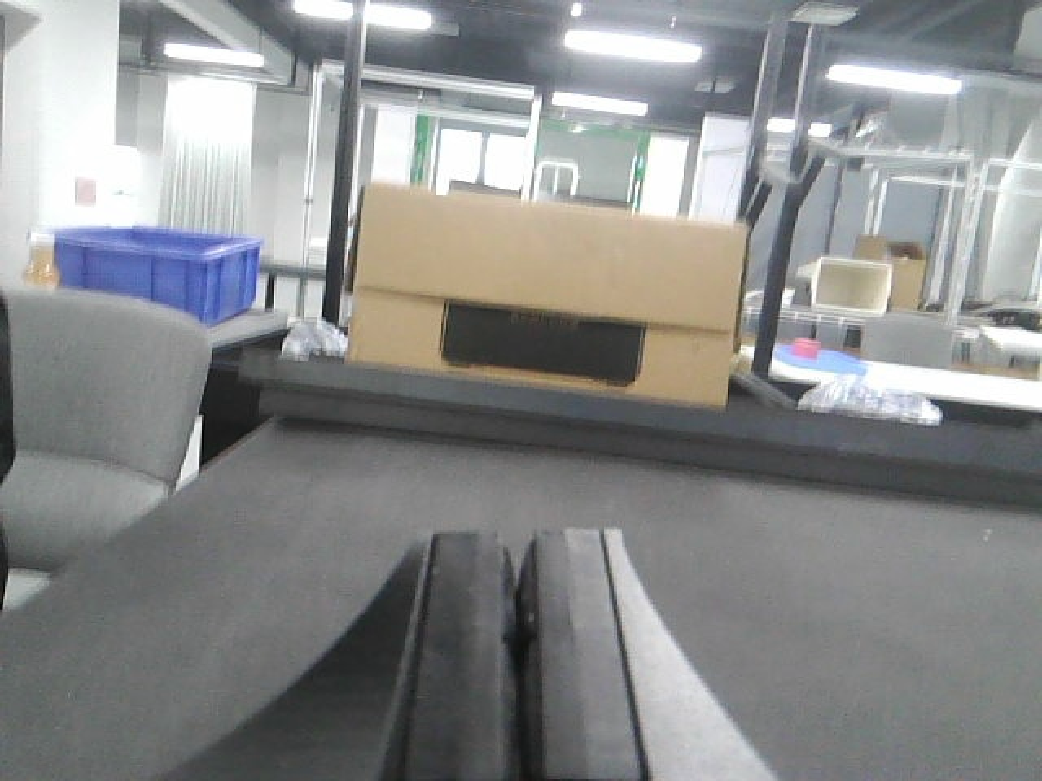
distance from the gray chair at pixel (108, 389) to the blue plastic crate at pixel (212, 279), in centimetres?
34.9
